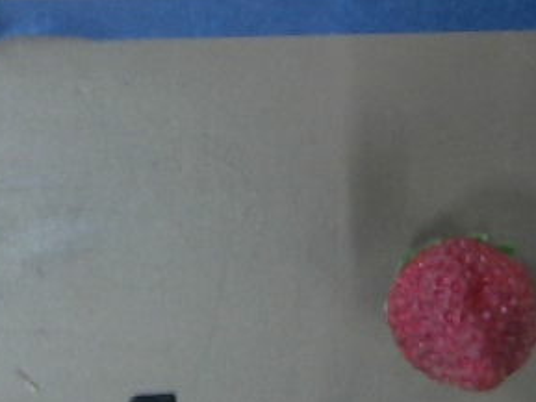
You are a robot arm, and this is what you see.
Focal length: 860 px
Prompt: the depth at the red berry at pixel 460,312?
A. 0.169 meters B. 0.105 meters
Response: A

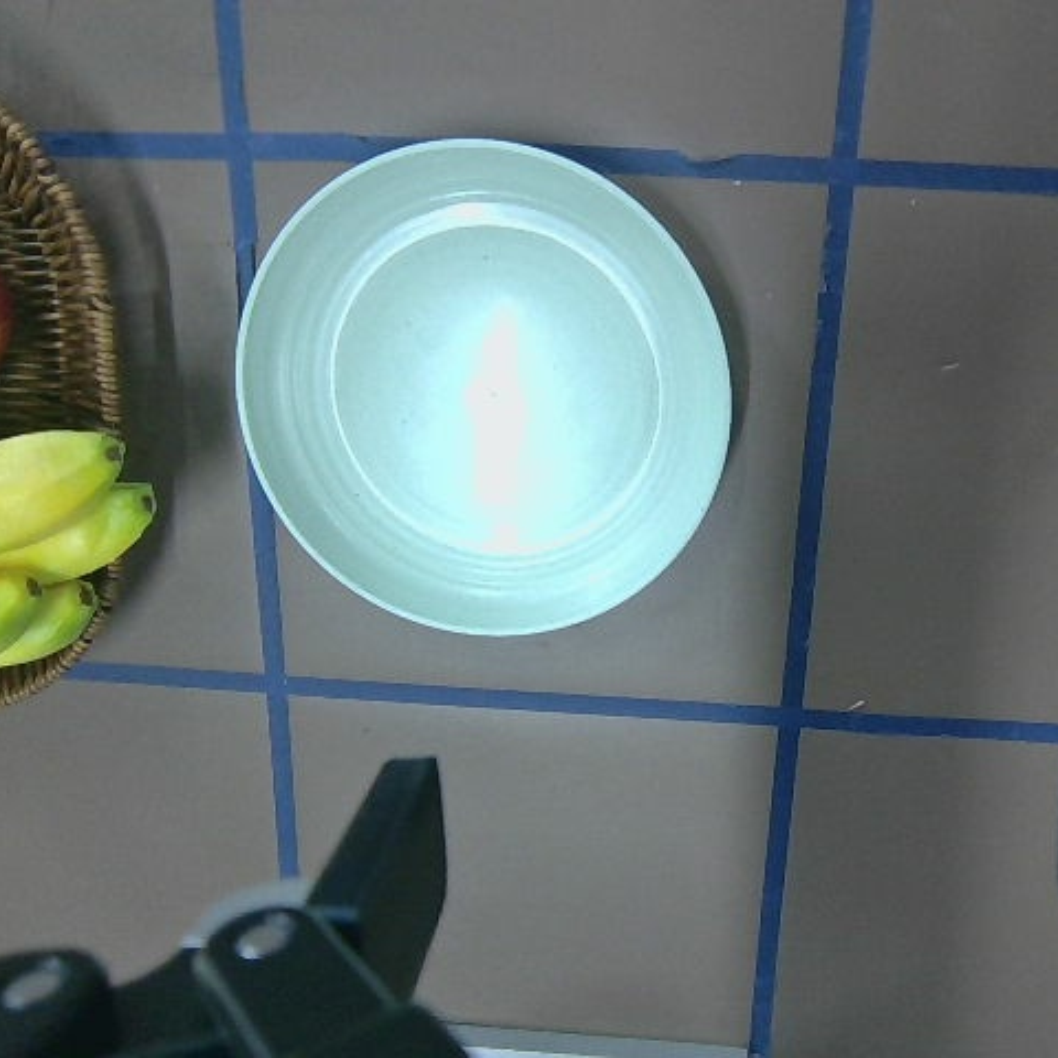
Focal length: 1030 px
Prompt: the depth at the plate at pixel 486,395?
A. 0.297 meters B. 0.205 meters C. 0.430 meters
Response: C

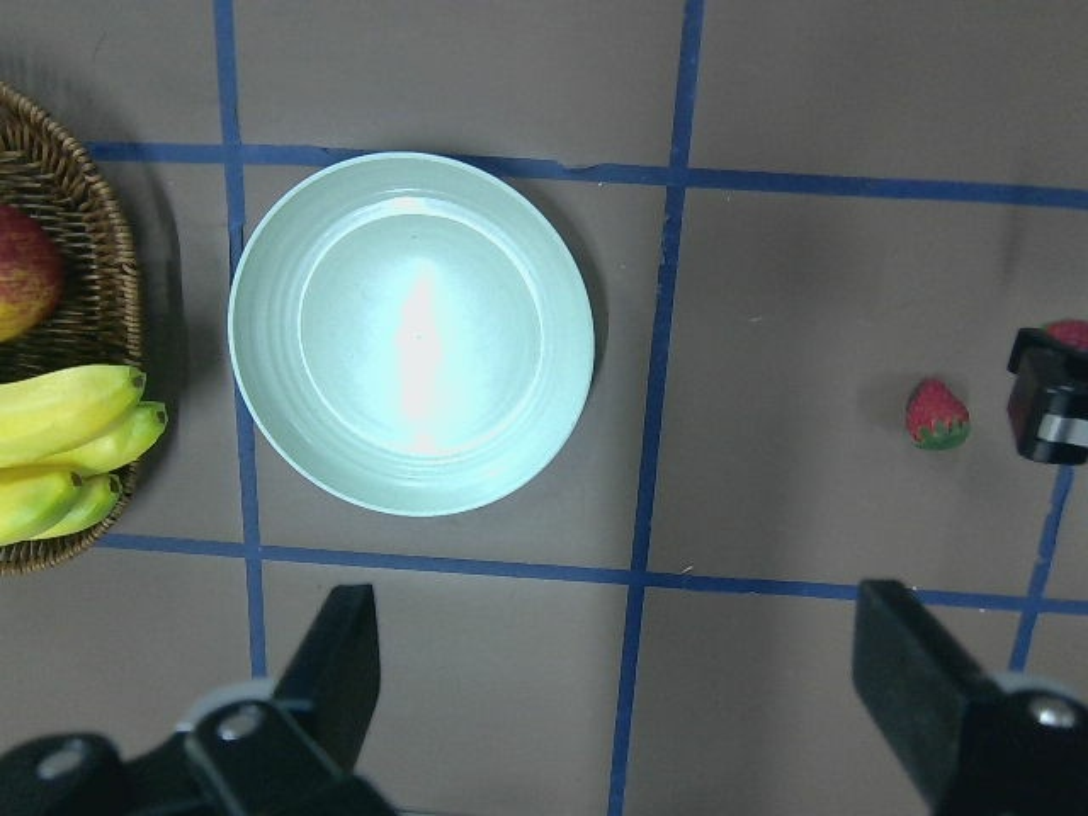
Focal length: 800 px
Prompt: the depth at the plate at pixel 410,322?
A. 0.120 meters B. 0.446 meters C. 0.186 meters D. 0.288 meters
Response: B

